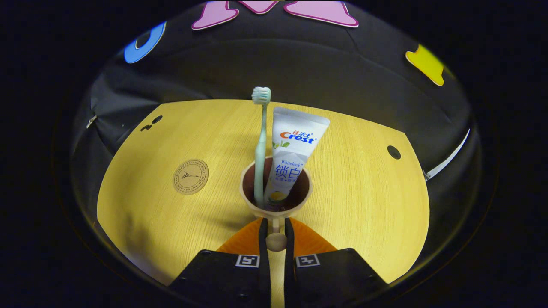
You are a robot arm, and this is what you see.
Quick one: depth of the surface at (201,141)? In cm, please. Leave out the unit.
27.4

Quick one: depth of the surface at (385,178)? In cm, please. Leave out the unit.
22.0

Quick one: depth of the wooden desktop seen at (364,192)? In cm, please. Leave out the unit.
20.4

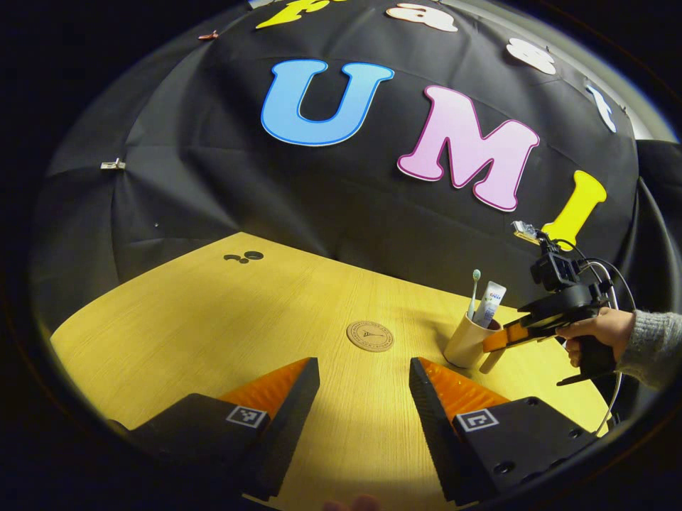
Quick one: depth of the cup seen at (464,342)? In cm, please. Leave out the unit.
31.7

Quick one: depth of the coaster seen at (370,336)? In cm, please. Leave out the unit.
38.0

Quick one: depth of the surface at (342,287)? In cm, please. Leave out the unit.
53.7

